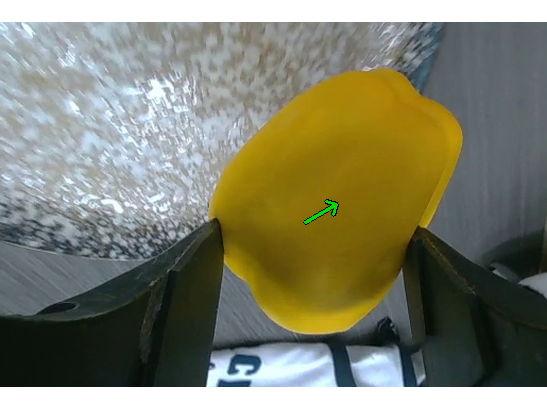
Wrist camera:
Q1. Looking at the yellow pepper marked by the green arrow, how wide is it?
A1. around 2.5 in

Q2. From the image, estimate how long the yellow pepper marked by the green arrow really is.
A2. around 3.6 in

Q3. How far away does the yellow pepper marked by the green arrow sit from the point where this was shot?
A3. around 5.2 in

